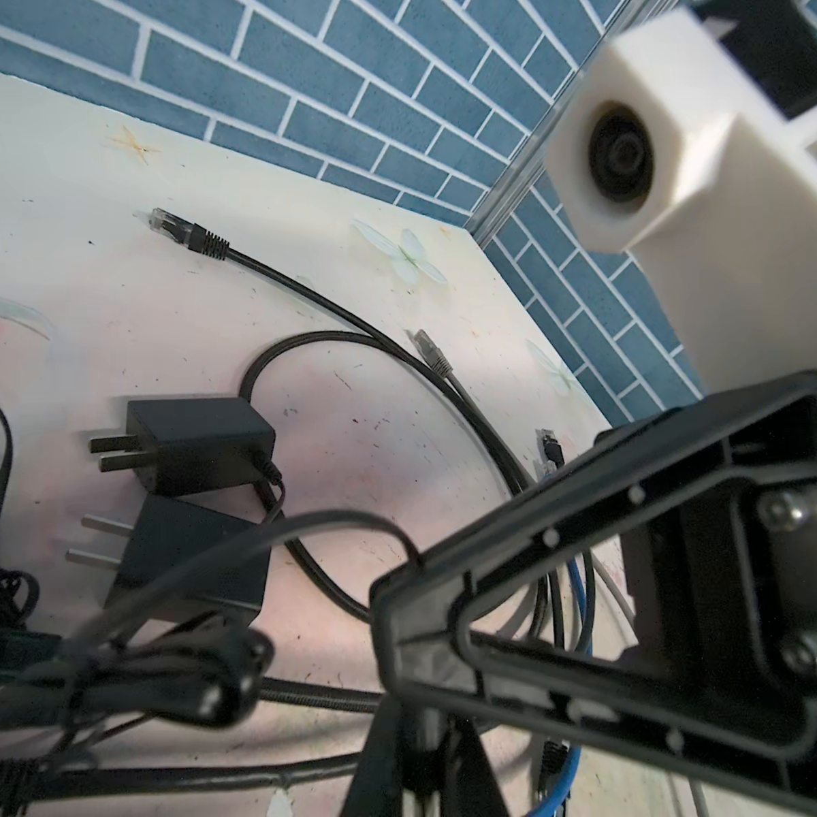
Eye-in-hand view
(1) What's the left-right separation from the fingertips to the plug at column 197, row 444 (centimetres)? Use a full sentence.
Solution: The side-to-side move that centers the gripper on the plug at column 197, row 444 is 8.6 centimetres left.
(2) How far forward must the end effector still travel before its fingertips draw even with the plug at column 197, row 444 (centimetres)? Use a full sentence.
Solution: The fingertips would draw even with the plug at column 197, row 444 after a forward move of 10.4 centimetres.
